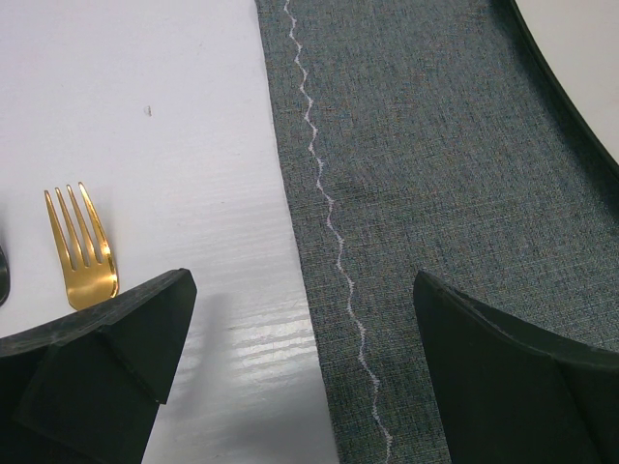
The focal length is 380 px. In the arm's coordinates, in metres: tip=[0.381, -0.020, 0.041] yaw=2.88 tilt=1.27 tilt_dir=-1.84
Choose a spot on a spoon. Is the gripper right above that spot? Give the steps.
Spoon: pixel (5, 282)
Where the gripper would land: (302, 294)
Error right in the picture ≈ -0.140 m
Error up in the picture ≈ 0.003 m
Picture right, in the arm's axes = (cos(yaw), sin(yaw)) = (cos(2.88), sin(2.88)) = (-0.966, 0.259)
Picture up, in the arm's axes = (-sin(yaw), cos(yaw)) = (-0.259, -0.966)
Move = error right × picture right + error up × picture up = -0.140 × (-0.966, 0.259) + 0.003 × (-0.259, -0.966) = (0.134, -0.039) m
Goal = tip + move = (0.381, -0.020) + (0.134, -0.039) = (0.515, -0.059) m
Distance to move = √(0.134² + (-0.039)²) = 0.140 m
Lined up (within 0.02 m)? 0.140 ≥ 0.02, so no
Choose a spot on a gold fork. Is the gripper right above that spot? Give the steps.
Gold fork: pixel (91, 277)
Where the gripper would land: (302, 294)
Error right in the picture ≈ -0.099 m
Error up in the picture ≈ 0.006 m
Picture right, in the arm's axes = (cos(yaw), sin(yaw)) = (cos(2.88), sin(2.88)) = (-0.966, 0.259)
Picture up, in the arm's axes = (-sin(yaw), cos(yaw)) = (-0.259, -0.966)
Move = error right × picture right + error up × picture up = -0.099 × (-0.966, 0.259) + 0.006 × (-0.259, -0.966) = (0.094, -0.031) m
Goal = tip + move = (0.381, -0.020) + (0.094, -0.031) = (0.475, -0.051) m
Distance to move = √(0.094² + (-0.031)²) = 0.099 m
Lined up (within 0.02 m)? 0.099 ≥ 0.02, so no
